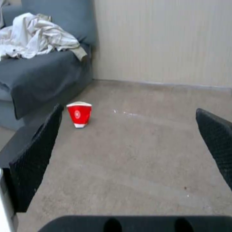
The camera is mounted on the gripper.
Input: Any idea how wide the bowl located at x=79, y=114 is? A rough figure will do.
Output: 0.13m
